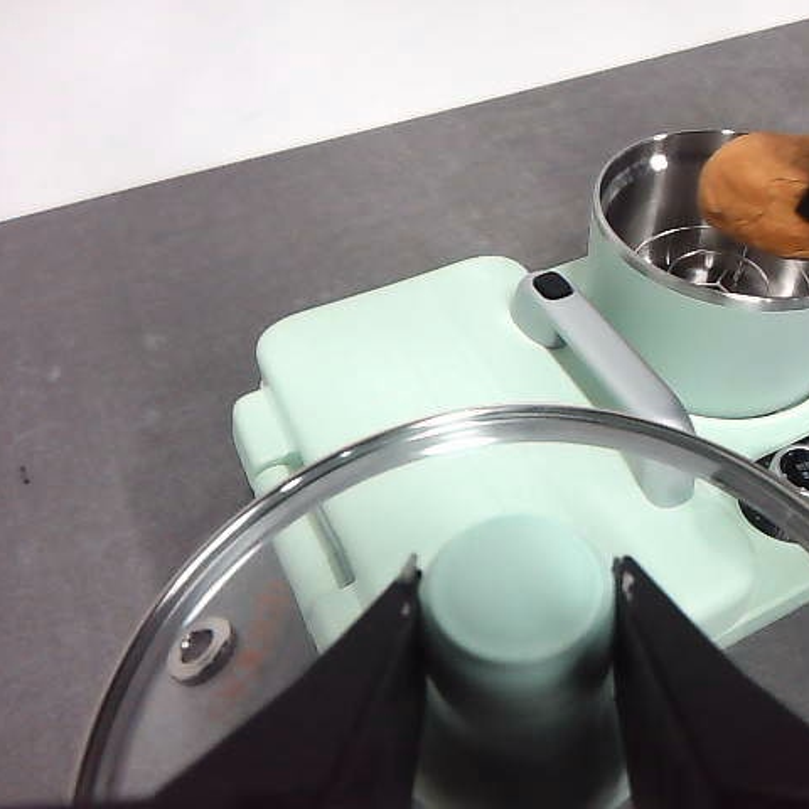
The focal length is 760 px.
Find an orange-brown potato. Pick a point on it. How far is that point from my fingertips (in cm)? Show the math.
Where the fingertips would meet: at (524, 589), depth ≈ 12.3 cm
Orange-brown potato: at (754, 181), depth ≈ 38.8 cm
Forward = object depth − fingertip depth = 38.8 − 12.3 = 26.5 cm
Right of the fingertips ≈ 11.8 cm
Down from the fingertips ≈ -14.3 cm
Distance = √(forward² + right² + down²) = √(26.5² + 11.8² + (-14.3)²) = 32.3 cm
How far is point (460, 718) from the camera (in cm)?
10.7
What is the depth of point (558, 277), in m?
0.40
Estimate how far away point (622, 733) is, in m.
0.10
